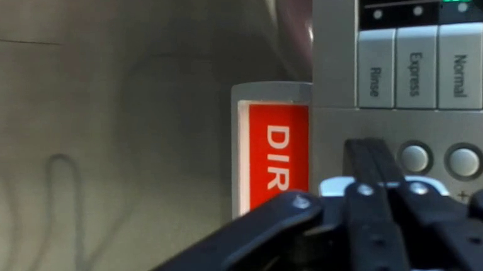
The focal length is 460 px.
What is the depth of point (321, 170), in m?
0.200
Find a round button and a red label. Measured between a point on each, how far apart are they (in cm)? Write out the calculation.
Round button: at (465, 160), depth ≈ 16.5 cm
Red label: at (277, 147), depth ≈ 22.5 cm
Difference in the image plane ≈ 6.8 cm
Depth difference = 22.5 − 16.5 = 6.0 cm
Total distance = √(difference in the image plane² + depth difference²) = √(6.8² + 6.0²) = 9.1 cm
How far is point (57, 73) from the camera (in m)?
0.394
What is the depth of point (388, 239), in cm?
9.7
